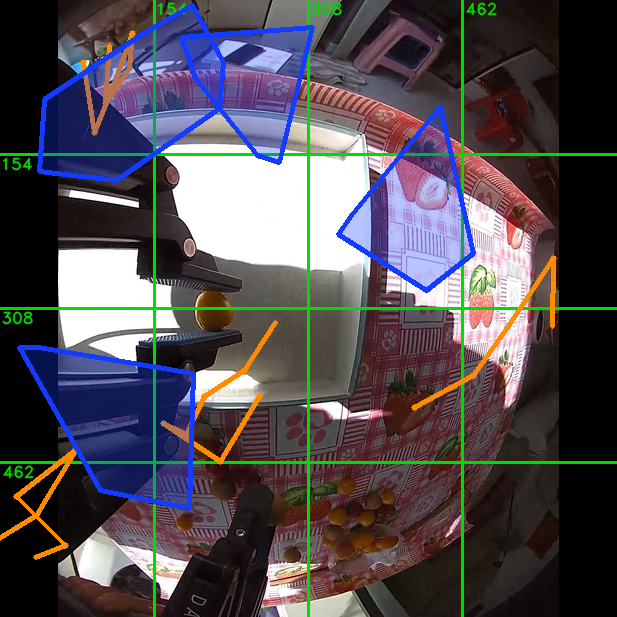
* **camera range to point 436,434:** 25 cm.
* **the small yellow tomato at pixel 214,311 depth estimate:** 11 cm.
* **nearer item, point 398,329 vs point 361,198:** Point 361,198.
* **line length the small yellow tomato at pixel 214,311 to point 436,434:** 32 cm.
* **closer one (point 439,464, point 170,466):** Point 170,466.
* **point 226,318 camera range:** 12 cm.
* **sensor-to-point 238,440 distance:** 18 cm.
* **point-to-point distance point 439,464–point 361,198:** 39 cm.
